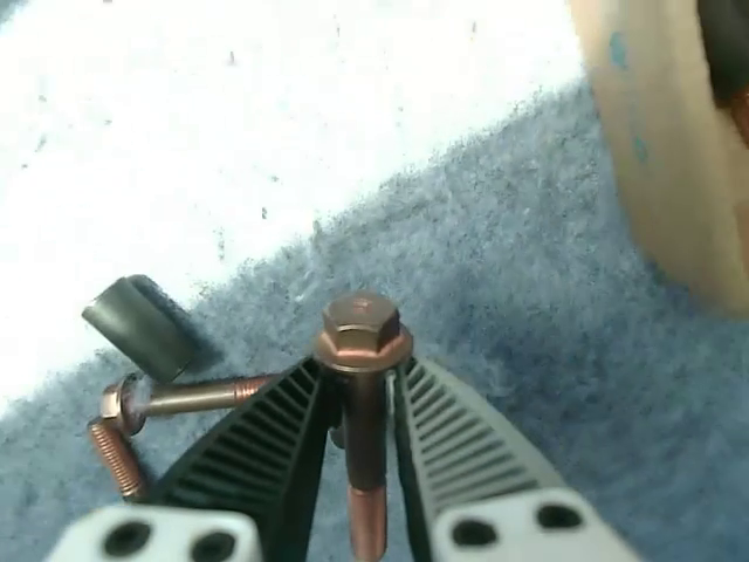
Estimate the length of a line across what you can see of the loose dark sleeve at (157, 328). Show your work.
Real size: about 2.2 cm
Edge pixels: (130, 357), (179, 306)
Size in the image = sqrt((179 - 130)^2 + (357 - 306)^2) = 71 px
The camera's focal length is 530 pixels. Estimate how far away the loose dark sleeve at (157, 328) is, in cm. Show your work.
Depth = focal length * real size / size in the image = 530 * 2.2 / 71 = 16.4 cm
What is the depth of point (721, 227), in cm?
10.6
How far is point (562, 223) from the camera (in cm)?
16.0
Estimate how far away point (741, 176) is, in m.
0.150
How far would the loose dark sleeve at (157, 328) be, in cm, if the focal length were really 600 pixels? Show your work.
Depth = focal length * real size / size in the image = 600 * 2.2 / 71 = 18.6 cm
